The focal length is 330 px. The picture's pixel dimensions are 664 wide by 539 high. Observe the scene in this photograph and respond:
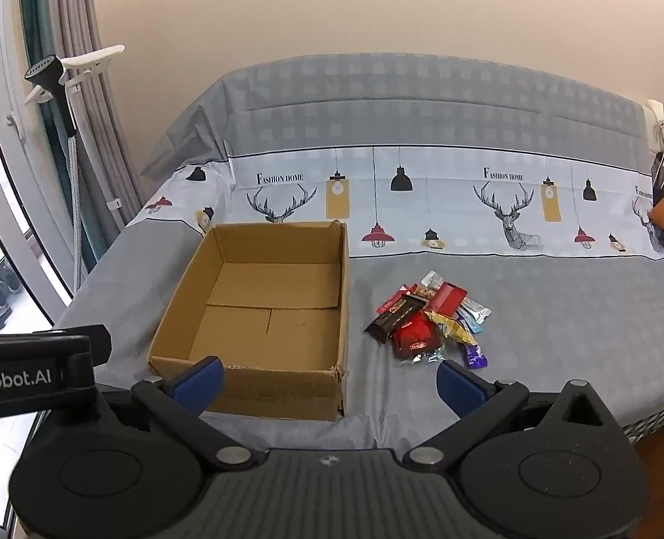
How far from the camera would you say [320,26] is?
0.728m

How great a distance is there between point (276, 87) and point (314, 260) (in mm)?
467

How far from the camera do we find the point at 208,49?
30.40 inches

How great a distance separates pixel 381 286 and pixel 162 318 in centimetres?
42.4

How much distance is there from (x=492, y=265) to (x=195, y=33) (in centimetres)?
106.0

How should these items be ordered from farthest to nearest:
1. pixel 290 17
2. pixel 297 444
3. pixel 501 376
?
pixel 290 17 → pixel 501 376 → pixel 297 444

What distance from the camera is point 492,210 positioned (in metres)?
0.780

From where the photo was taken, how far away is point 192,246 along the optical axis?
62.4 centimetres

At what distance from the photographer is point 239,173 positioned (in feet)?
2.687

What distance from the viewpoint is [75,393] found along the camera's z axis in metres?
0.070

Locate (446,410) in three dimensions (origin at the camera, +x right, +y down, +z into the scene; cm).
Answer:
(17.9, 21.8, 45.3)

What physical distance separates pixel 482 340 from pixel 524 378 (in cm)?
10.9

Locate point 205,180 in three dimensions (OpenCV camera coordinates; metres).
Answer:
(-0.323, -0.231, 0.773)

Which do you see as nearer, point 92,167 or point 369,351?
point 369,351

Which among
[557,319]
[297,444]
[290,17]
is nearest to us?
[297,444]

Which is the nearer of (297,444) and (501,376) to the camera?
(297,444)

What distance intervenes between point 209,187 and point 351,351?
1.751 ft

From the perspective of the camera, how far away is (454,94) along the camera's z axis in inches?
28.37

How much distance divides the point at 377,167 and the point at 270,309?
17.90 inches

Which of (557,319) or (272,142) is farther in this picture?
(272,142)

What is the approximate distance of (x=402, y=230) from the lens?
2.605 ft

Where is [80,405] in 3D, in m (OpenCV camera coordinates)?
(-0.075, 0.039, 0.069)

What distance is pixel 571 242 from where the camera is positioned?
28.38 inches
